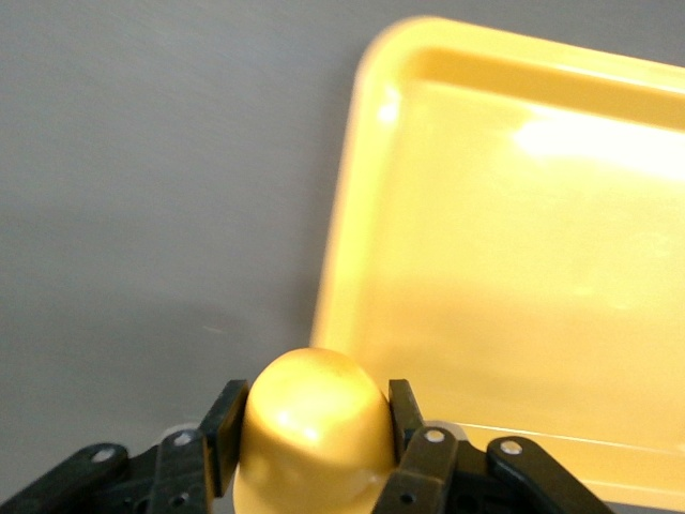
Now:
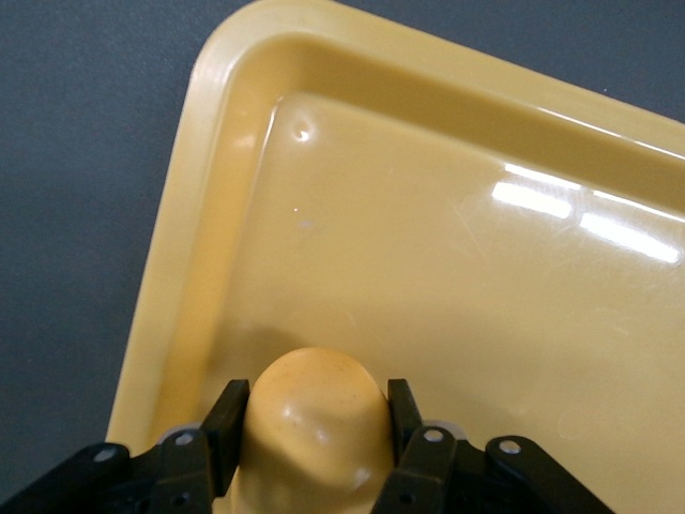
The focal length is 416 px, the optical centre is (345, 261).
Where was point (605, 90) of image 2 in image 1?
[625, 53]
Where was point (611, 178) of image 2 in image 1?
[635, 119]
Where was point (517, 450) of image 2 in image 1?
on the gripper
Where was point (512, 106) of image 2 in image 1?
[557, 82]
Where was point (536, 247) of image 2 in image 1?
[582, 178]
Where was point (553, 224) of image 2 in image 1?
[593, 159]
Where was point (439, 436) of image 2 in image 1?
on the gripper
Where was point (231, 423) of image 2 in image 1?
on the gripper
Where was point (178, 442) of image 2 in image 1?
on the gripper
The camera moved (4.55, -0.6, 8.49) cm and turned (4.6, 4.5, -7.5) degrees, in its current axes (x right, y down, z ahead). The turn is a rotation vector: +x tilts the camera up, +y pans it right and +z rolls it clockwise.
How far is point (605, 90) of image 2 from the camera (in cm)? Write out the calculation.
In image 1: (625, 53)
Lens distortion: small
Without the rotation = (625, 53) rotated by (-4.6, -4.5, 7.5) degrees = (592, 135)
Parallax in y = 135 − 90 = 45 px
Pixels from centre = 135 − 261 = -126 px
Depth = (focal length × move down − pixels from centre × move ahead) / parallax = (416 × (-0.6) − (-126) × 8.49) / 45 = (-249.6 − (-1069.74)) / 45 = 820.14 / 45 = 18.2 cm
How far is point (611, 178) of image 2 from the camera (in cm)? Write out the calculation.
In image 1: (635, 119)
Lens distortion: small
Without the rotation = (635, 119) rotated by (-4.6, -4.5, 7.5) degrees = (596, 195)
Parallax in y = 195 − 178 = 17 px
Pixels from centre = 195 − 261 = -66 px
Depth = (focal length × move down − pixels from centre × move ahead) / parallax = (416 × (-0.6) − (-66) × 8.49) / 17 = (-249.6 − (-560.34)) / 17 = 310.74 / 17 = 18.3 cm
